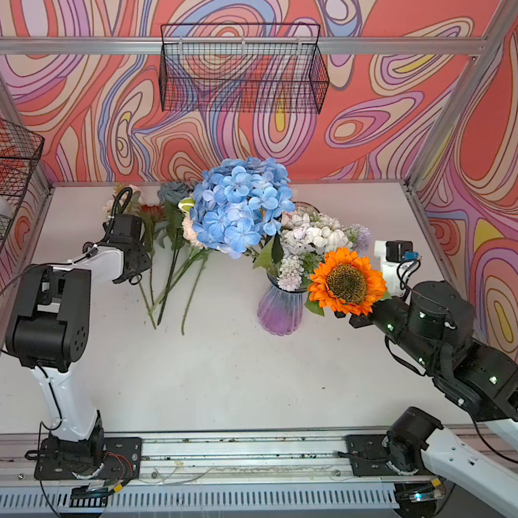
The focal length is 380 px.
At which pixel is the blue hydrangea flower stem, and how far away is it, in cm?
(235, 200), 55.7 cm
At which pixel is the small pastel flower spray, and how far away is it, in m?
(189, 204), 0.642 m
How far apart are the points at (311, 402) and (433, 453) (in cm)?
24.8
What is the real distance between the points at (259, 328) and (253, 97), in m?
0.618
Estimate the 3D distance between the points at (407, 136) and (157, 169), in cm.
77.8
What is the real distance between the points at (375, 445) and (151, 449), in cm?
44.2
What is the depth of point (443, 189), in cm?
113.7
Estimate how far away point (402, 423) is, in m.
0.678
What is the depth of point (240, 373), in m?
0.860
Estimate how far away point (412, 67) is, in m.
1.007
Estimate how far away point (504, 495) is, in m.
0.536
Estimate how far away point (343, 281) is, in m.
0.544
